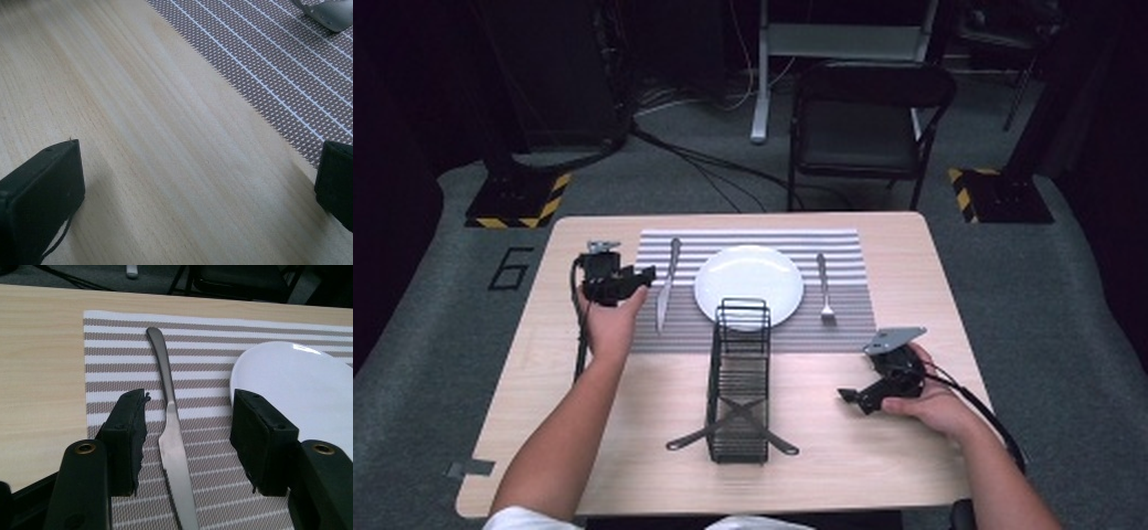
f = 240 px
(1) Which is closer to where the photo was taken from, the surface at [139, 338] or the knife seen at [168, 392]?
Solution: The knife seen at [168, 392]
(2) Who's closer to the camera, the surface at [166, 414] or the plate seen at [317, 398]?
Solution: The surface at [166, 414]
(3) Is the surface at [274, 427] nearer the camera than the surface at [303, 349] is? Answer yes or no.
Solution: Yes
(4) How far from the surface at [244, 363] is the plate seen at [317, 398] (cm)?
Solution: ~9 cm
(5) Judging from the image, how far is the knife seen at [168, 392] from the mat seen at [118, 348] (cm)?
Solution: ~7 cm
(6) How far from the camera would you say the mat seen at [118, 348] is (cm)?
Solution: ~25 cm
